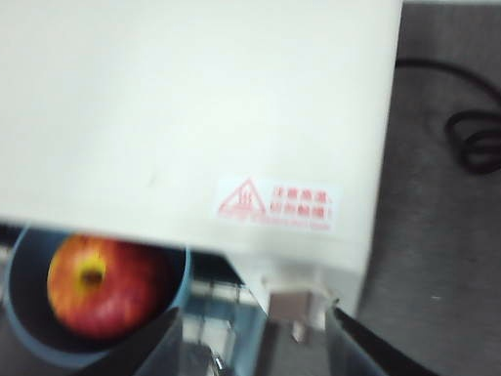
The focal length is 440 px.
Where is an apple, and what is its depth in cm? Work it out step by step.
Position in the image: (105, 283)
Opposite edges: (47, 278), (162, 301)
Size in pixels = √((162 − 47)² + (301 − 278)²) = 117 px
Actual size ≈ 6.9 cm
Distance = focal length × actual size ÷ size in pixels = 440 × 6.9 ÷ 117 = 25.9 cm
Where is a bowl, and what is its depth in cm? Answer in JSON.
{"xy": [35, 332], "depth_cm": 26.0}
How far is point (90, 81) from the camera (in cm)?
22.1
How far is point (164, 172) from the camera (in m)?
0.198
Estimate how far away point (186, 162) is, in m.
0.198
